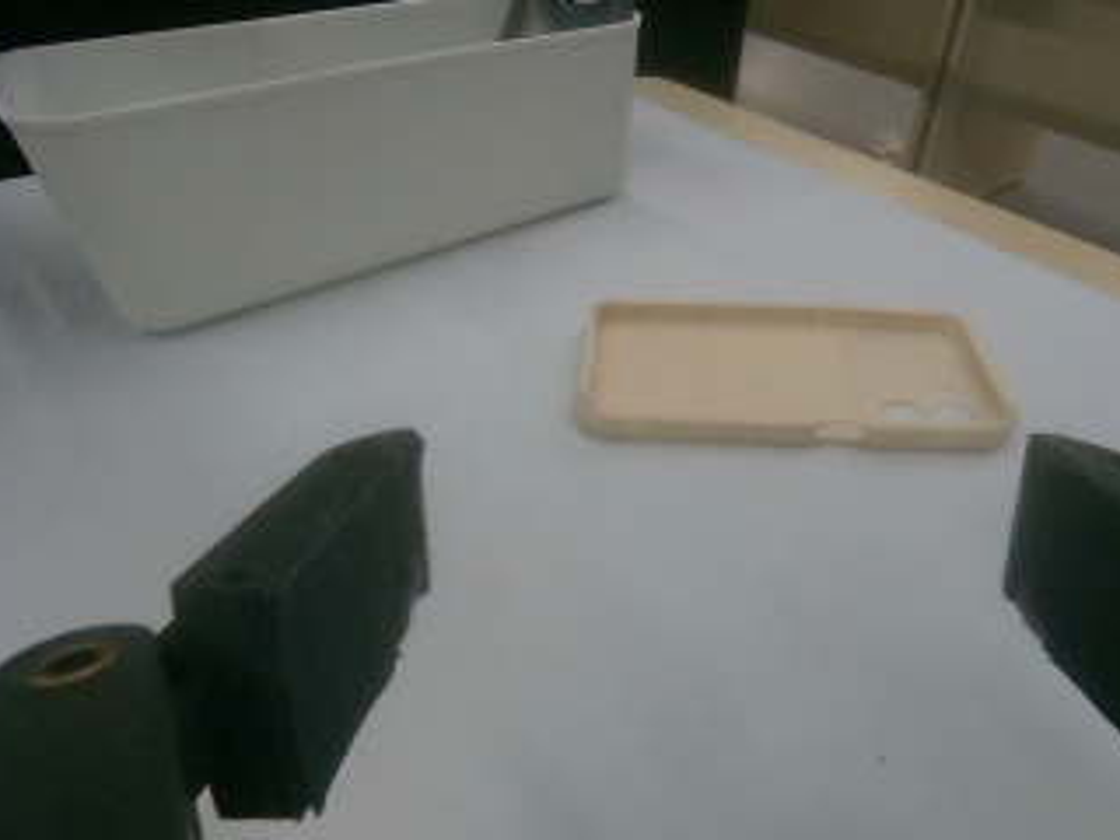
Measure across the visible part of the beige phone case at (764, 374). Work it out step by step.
Real size ≈ 16.7 cm
Opposite edges: (583, 370), (995, 381)
Apparent size = √((995 − 583)² + (381 − 370)²) = 412 px
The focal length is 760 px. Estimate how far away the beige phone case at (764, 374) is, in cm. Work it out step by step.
Depth = focal length × real size / apparent size = 760 × 16.7 / 412 = 30.8 cm
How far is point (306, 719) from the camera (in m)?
0.064
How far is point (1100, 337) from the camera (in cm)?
34.6
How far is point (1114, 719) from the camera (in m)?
0.080
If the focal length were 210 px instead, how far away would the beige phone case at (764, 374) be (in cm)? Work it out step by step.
Depth = focal length × real size / apparent size = 210 × 16.7 / 412 = 8.5 cm
